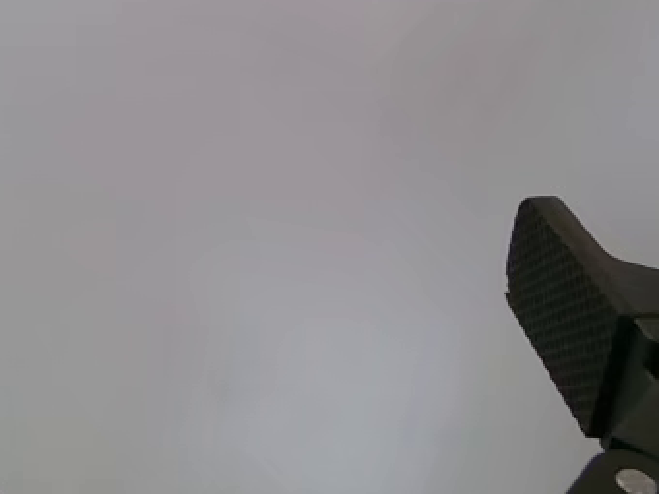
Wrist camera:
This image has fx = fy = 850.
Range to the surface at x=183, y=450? 15.5 in
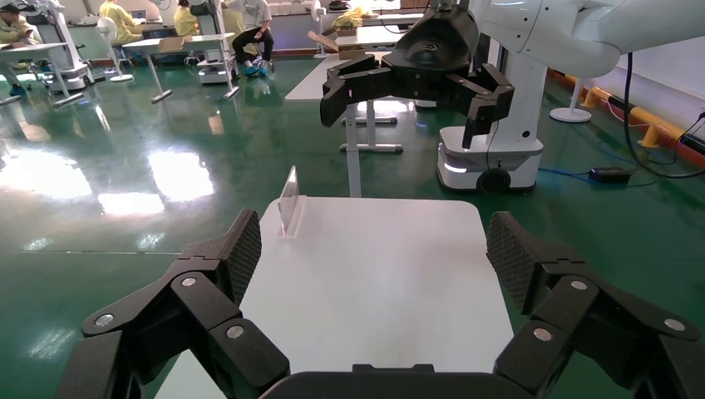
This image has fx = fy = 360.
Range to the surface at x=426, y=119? 130.3 in
